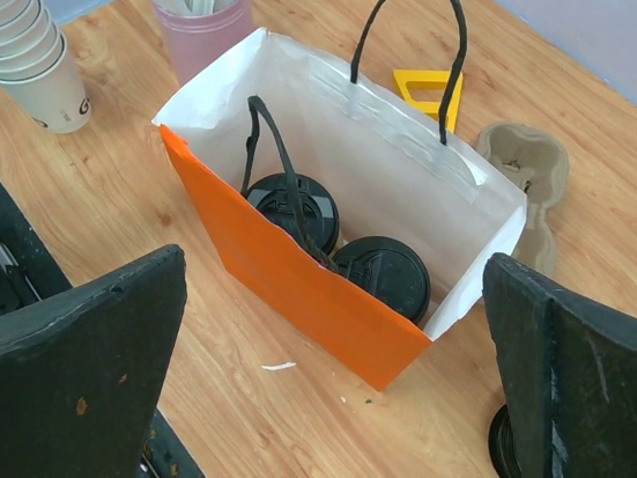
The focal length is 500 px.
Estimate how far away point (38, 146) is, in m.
0.593
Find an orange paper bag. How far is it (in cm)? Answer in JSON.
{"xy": [417, 191], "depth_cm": 37.6}
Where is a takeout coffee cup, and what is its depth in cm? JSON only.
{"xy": [50, 95], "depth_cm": 53.9}
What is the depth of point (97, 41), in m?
0.678
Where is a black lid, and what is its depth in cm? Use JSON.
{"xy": [380, 264], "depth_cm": 41.8}
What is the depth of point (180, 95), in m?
0.324
